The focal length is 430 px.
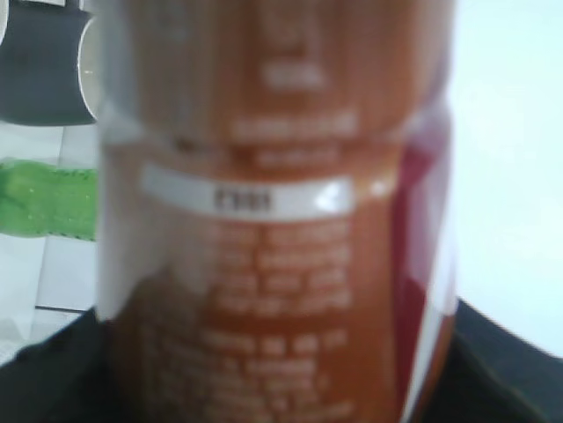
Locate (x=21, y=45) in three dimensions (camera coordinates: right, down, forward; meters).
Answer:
(-0.182, -0.104, 0.302)

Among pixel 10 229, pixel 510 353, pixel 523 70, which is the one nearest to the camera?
pixel 510 353

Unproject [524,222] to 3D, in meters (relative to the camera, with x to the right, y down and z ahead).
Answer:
(0.275, 0.031, 0.497)

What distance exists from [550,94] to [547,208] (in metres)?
0.126

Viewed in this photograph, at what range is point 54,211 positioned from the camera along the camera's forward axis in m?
0.331

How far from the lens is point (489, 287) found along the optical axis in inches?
19.71

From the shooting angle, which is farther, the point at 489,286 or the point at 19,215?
the point at 489,286

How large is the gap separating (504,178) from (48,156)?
46.8 cm

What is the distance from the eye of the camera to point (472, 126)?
1.589ft

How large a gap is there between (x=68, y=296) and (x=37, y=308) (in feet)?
0.085

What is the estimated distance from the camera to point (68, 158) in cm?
39.8

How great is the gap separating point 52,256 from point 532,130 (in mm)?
514

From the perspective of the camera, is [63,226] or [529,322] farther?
[529,322]

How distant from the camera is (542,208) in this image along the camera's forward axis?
1.619ft

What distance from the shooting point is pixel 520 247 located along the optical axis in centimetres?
49.9

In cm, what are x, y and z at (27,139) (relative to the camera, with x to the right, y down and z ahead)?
(-20.9, -4.6, 35.6)

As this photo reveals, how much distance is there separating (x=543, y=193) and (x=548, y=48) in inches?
6.25

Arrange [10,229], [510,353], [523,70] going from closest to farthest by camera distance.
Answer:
1. [510,353]
2. [10,229]
3. [523,70]

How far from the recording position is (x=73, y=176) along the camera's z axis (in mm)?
345

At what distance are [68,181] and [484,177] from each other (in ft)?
1.386

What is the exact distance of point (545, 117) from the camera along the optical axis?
483 millimetres

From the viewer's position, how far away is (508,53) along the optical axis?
1.562ft

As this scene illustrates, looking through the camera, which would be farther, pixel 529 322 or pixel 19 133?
pixel 529 322
